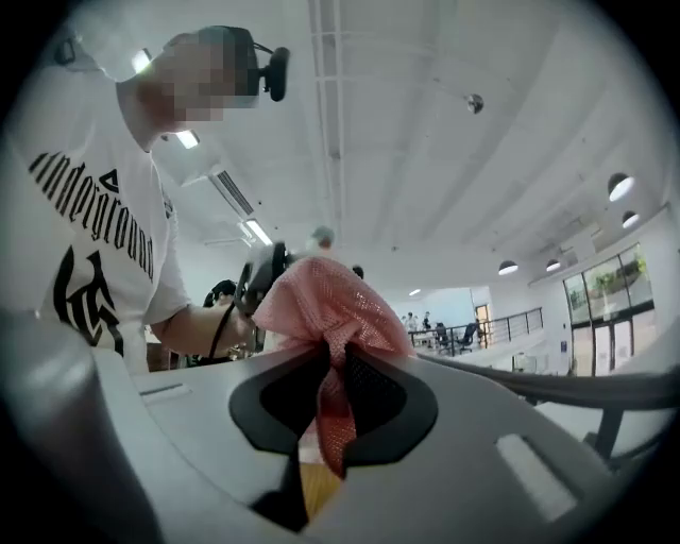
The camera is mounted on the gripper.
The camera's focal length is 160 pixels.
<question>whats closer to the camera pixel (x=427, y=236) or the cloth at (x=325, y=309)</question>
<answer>The cloth at (x=325, y=309).</answer>
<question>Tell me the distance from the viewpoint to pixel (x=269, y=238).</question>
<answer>10.3 feet.</answer>
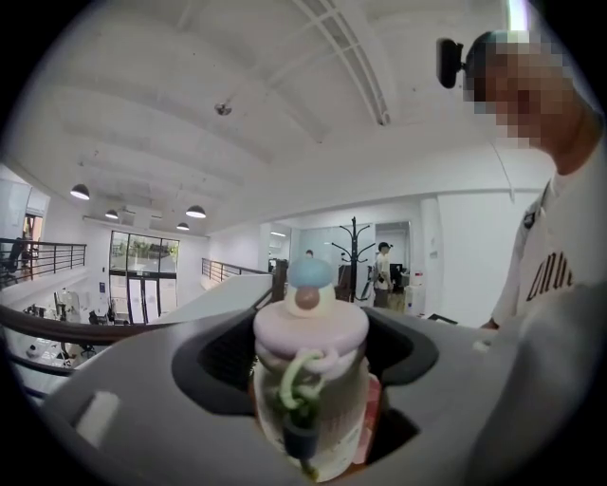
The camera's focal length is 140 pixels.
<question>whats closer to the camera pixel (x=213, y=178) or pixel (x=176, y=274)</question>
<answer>Pixel (x=213, y=178).</answer>
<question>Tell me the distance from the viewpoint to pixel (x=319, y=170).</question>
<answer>7.7 feet.</answer>
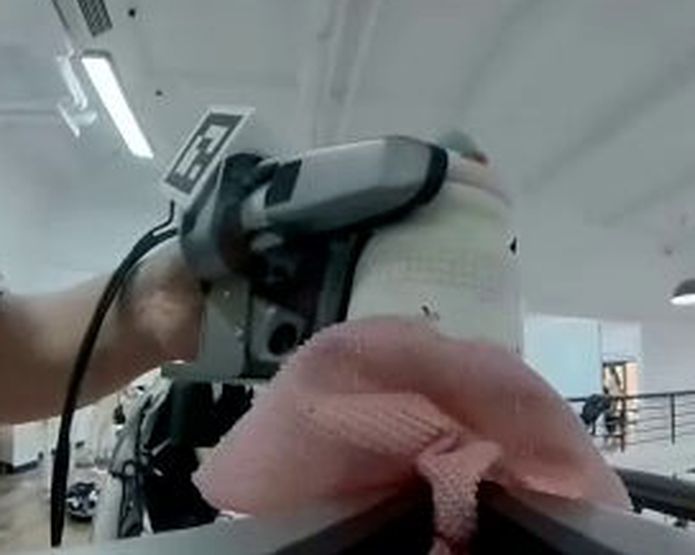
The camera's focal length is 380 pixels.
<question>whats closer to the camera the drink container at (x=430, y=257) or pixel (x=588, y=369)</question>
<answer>The drink container at (x=430, y=257).</answer>
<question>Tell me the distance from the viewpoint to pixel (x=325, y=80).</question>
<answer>9.6 feet.</answer>
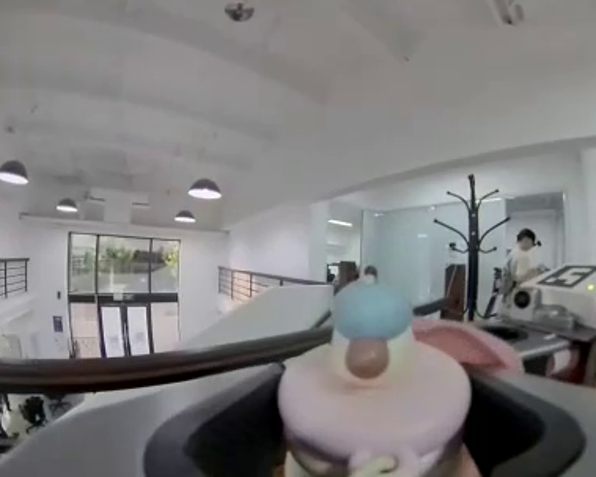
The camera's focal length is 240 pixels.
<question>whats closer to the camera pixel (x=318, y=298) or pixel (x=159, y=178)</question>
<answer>Pixel (x=318, y=298).</answer>
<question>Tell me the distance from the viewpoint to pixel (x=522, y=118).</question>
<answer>3.7 feet.</answer>
